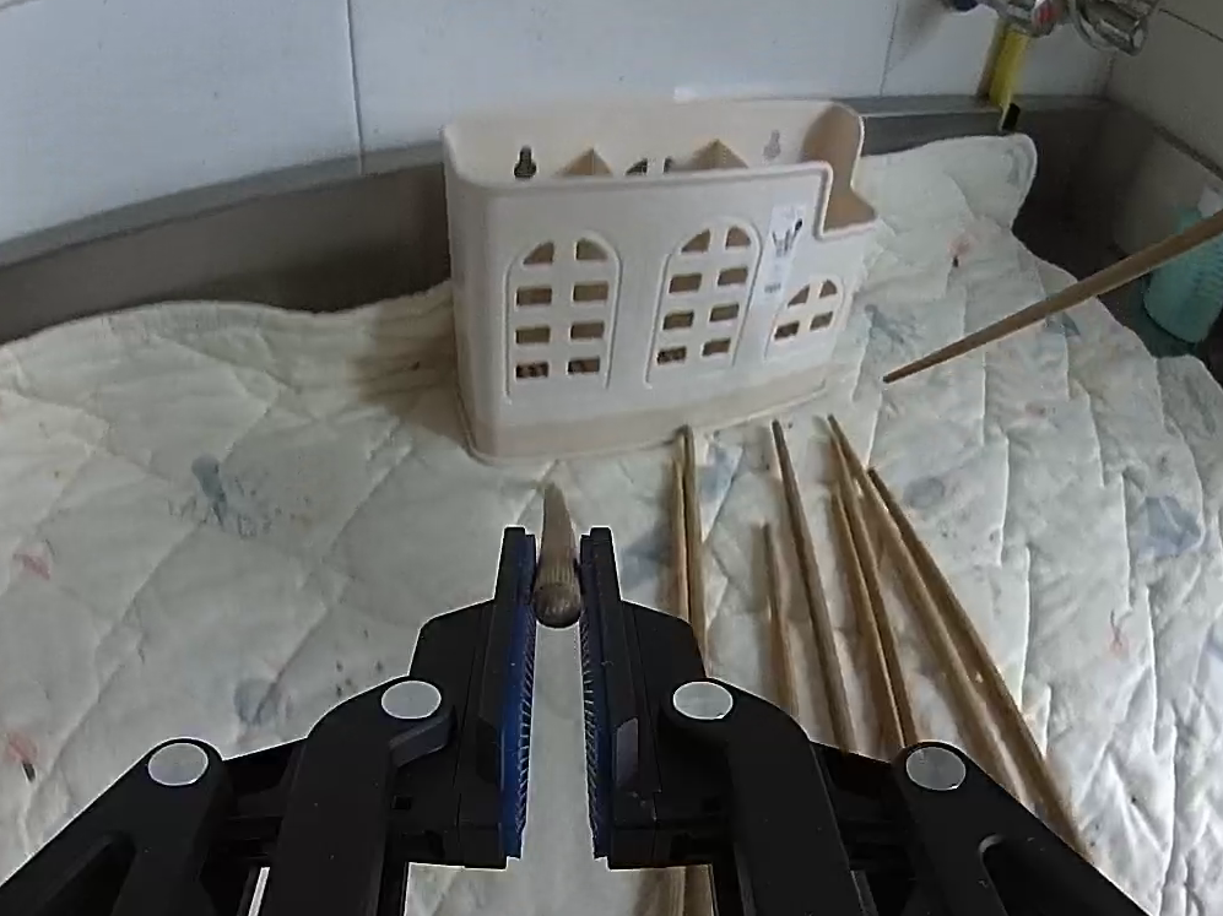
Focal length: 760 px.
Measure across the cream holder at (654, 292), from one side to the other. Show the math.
Real size ≈ 15.2 cm
Opposite edges: (648, 102), (679, 432)
Apparent size = √((679 − 648)² + (432 − 102)²) = 331 px
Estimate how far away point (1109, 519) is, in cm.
31.5
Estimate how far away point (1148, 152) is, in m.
0.506
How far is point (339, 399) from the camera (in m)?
0.365
